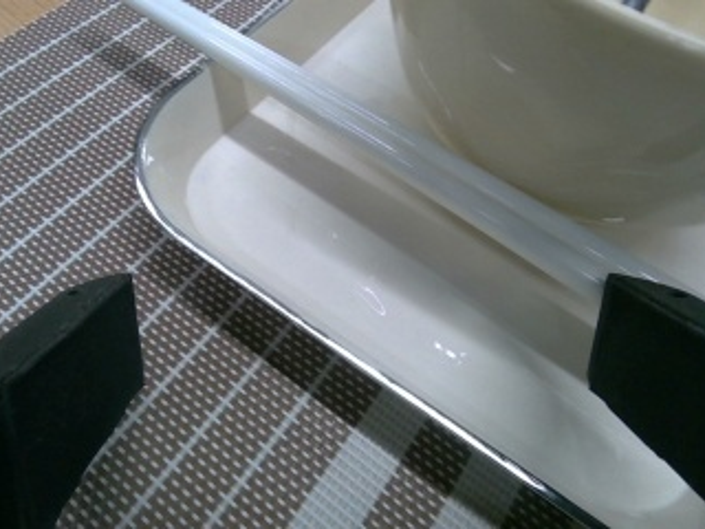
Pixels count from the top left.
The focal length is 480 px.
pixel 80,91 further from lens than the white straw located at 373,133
yes
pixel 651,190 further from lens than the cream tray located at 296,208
no
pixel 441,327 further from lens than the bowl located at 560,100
yes
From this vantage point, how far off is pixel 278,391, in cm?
10.2 centimetres or so.
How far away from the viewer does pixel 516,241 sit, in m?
Close to 0.102 metres.
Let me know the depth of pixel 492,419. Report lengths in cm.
Looks like 10.3 centimetres.
